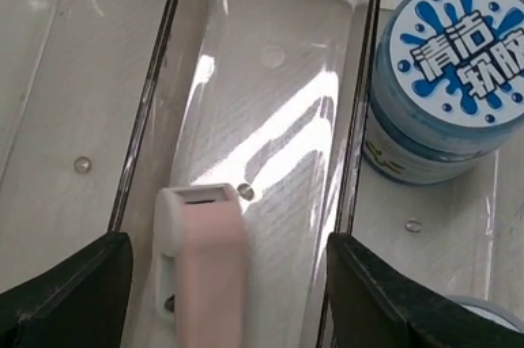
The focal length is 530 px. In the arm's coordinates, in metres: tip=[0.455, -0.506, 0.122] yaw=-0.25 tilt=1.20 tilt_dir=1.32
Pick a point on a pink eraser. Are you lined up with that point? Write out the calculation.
Pink eraser: pixel (200, 231)
Spot straight below the gripper: (235, 274)
Offset right in the picture ≈ -0.013 m
Offset up in the picture ≈ 0.016 m
Picture right, in the arm's axes = (cos(yaw), sin(yaw)) = (cos(-0.25), sin(-0.25)) = (0.969, -0.247)
Picture up, in the arm's axes = (-sin(yaw), cos(yaw)) = (0.247, 0.969)
Move = offset right × picture right + offset up × picture up = -0.013 × (0.969, -0.247) + 0.016 × (0.247, 0.969) = (-0.009, 0.019) m
Target = tip + move = (0.455, -0.506) + (-0.009, 0.019) = (0.446, -0.487) m
Distance to move = √((-0.009)² + 0.019²) = 0.021 m
Lined up (within 0.02 m)? 0.021 ≥ 0.02, so no
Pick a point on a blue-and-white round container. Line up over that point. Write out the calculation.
Blue-and-white round container: pixel (467, 60)
Spot straight below the gripper: (235, 274)
Offset right in the picture ≈ 0.084 m
Offset up in the picture ≈ 0.070 m
Picture right, in the arm's axes = (cos(yaw), sin(yaw)) = (cos(-0.25), sin(-0.25)) = (0.969, -0.247)
Picture up, in the arm's axes = (-sin(yaw), cos(yaw)) = (0.247, 0.969)
Move = offset right × picture right + offset up × picture up = 0.084 × (0.969, -0.247) + 0.070 × (0.247, 0.969) = (0.099, 0.047) m
Target = tip + move = (0.455, -0.506) + (0.099, 0.047) = (0.554, -0.459) m
Distance to move = √(0.099² + 0.047²) = 0.110 m
Lined up to begin with (within 0.02 m)? 0.110 ≥ 0.02, so no
